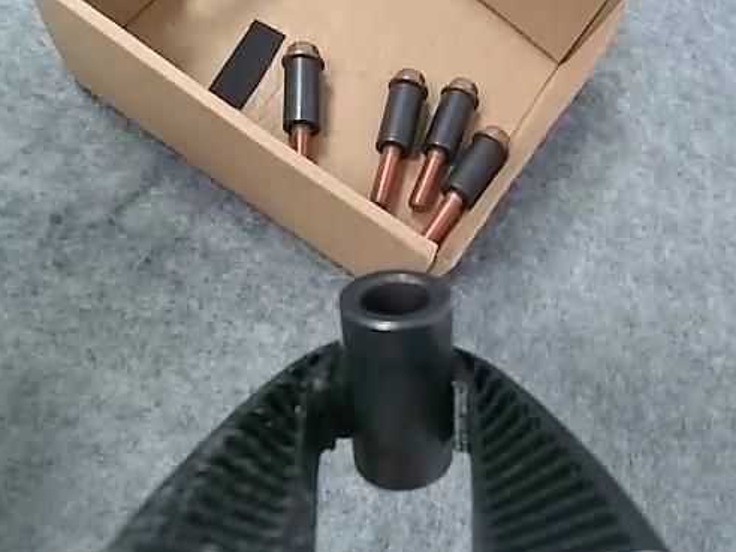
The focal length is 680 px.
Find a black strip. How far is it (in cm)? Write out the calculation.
Position in the image: (243, 72)
Edges: (232, 53), (264, 74)
Size in the image = sqrt((264 - 232)**2 + (74 - 53)**2) = 38 px
Actual size ~ 1.9 cm
Depth = focal length * actual size / size in the image = 680 * 1.9 / 38 = 34.0 cm
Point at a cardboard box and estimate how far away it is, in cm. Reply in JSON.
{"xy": [507, 8], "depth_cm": 37.0}
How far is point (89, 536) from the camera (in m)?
0.265
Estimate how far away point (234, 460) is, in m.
0.101
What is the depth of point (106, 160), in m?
0.307
